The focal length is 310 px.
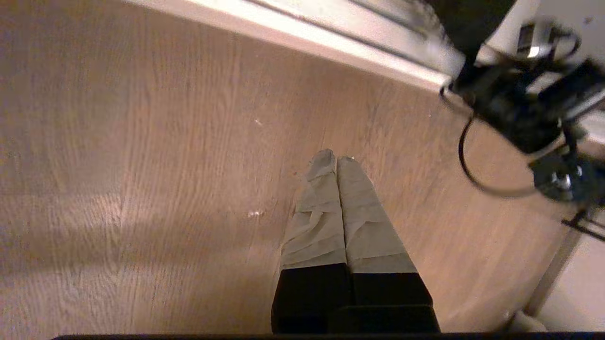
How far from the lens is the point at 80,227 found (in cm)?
38.5

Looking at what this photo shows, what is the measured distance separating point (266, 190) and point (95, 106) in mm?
270

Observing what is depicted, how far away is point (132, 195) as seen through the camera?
1.331 ft

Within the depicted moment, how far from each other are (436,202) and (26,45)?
2.909ft

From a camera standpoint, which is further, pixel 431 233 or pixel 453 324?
pixel 453 324

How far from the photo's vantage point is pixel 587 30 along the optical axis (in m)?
0.516

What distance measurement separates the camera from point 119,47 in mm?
340

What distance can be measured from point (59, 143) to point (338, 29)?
0.363 meters

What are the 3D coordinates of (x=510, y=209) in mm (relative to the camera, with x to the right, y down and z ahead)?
(812, 137, 1203)

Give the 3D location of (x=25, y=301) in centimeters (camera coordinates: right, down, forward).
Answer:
(-34.9, 15.8, 38.2)

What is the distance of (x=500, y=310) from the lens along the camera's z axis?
1.666m

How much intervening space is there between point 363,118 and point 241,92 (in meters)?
0.252

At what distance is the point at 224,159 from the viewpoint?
46.2cm

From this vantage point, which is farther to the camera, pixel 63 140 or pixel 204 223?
pixel 204 223

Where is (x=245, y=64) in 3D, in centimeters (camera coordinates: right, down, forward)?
(-8.1, -15.3, 42.5)

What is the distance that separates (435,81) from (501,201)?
0.797 metres

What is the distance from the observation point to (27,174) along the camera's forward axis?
0.337 meters

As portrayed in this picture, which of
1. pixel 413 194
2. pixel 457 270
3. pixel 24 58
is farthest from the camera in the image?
pixel 457 270

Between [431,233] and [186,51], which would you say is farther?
[431,233]

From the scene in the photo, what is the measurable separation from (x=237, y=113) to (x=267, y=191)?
14.9cm

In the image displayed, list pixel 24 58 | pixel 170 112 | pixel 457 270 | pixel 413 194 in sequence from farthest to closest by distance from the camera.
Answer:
1. pixel 457 270
2. pixel 413 194
3. pixel 170 112
4. pixel 24 58

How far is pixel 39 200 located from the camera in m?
0.351

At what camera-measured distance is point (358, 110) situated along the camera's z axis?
1.887 feet
